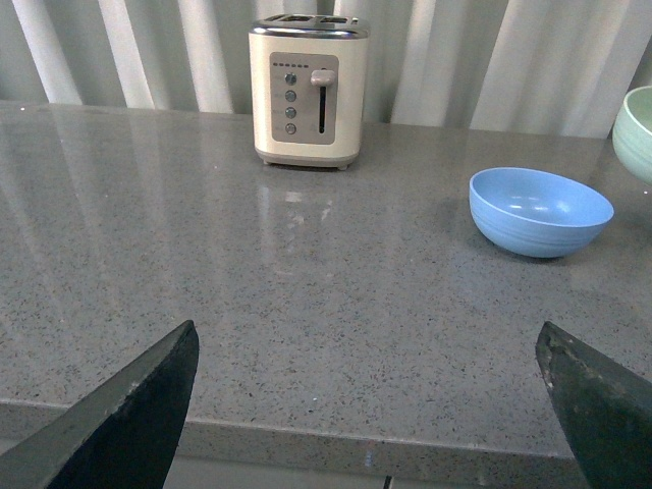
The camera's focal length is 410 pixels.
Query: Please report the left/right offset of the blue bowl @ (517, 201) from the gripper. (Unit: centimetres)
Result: Right by 20.9 centimetres.
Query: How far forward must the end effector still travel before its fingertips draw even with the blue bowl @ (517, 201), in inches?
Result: About 13.7 inches.
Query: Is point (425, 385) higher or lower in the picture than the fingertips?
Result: Lower.
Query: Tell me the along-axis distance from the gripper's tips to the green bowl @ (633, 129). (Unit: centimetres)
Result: About 28.6 centimetres.
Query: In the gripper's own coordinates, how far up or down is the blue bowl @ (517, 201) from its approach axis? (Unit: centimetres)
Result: Down by 11.2 centimetres.
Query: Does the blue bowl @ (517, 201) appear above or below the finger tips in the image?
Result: Above.
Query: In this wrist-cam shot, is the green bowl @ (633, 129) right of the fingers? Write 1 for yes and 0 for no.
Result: 1
